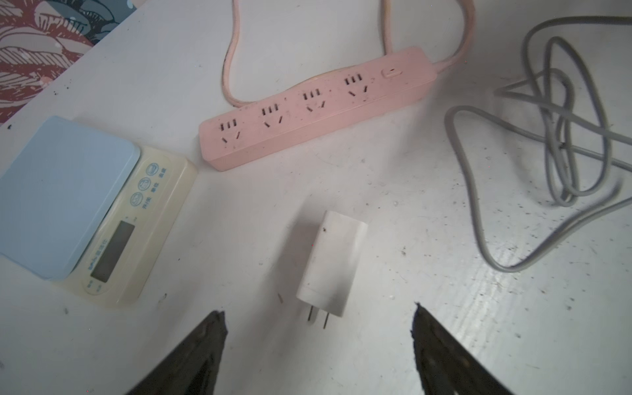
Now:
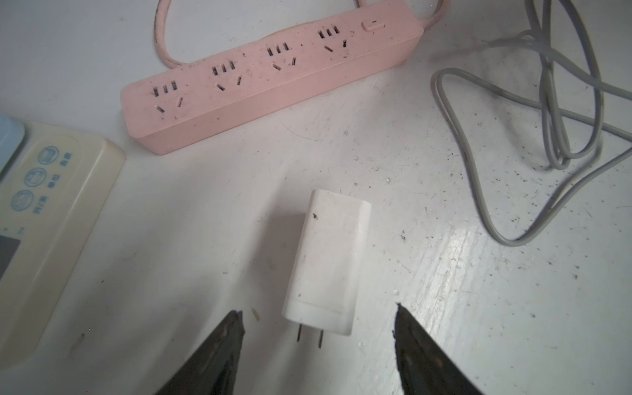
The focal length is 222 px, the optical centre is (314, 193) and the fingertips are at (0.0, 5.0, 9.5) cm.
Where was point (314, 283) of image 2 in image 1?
[319, 277]
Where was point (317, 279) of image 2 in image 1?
[321, 274]
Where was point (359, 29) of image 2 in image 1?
[379, 76]
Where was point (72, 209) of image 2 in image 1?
[165, 208]
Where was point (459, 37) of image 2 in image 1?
[478, 75]
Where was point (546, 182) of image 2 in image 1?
[550, 216]
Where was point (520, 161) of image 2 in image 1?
[525, 194]
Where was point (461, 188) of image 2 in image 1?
[462, 215]
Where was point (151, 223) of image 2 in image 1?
[212, 221]
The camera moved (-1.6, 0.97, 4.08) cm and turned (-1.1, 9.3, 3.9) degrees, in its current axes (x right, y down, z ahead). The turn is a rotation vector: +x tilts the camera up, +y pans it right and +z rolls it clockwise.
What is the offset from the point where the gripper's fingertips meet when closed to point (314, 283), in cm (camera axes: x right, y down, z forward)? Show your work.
Same point in image 1: (319, 277)
Lens distortion: small
With the camera's turn undone = (319, 277) rotated by (1.1, -9.3, -3.9) degrees = (288, 273)
Disparity in x = 288 - 314 = -26 px
Pixels from centre = 288 - 314 = -26 px
Depth = (focal length * move right - pixels from centre * move ahead) / disparity = (222 * (-1.6) - (-26) * 4.08) / (-26) = (-355.2 - (-106.08)) / (-26) = -249.12 / (-26) = 9.6 cm
Right of the camera: about 0.0 cm
Down from the camera: about 3.7 cm
From the fingertips = (right, down, depth) - fingertips = (0.0, 3.7, 9.6) - (0.0, 5.0, 9.5) = (0.0, -1.3, 0.1) cm
Between the fingers? maybe
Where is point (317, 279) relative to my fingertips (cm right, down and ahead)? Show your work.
Same point in image 1: (321, 274)
Lens distortion: small
With the camera's turn undone = (321, 274) rotated by (1.1, -9.3, -3.9) degrees = (290, 270)
Disparity in x = 290 - 317 = -27 px
Pixels from centre = 290 - 314 = -24 px
Depth = (focal length * move right - pixels from centre * move ahead) / disparity = (222 * (-1.6) - (-24) * 4.08) / (-27) = (-355.2 - (-97.92)) / (-27) = -257.28 / (-27) = 9.5 cm
Right of the camera: about 0.1 cm
Down from the camera: about 3.5 cm
From the fingertips = (right, down, depth) - fingertips = (0.1, 3.5, 9.5) - (0.0, 5.0, 9.5) = (0.1, -1.5, 0.0) cm
Between the fingers? maybe
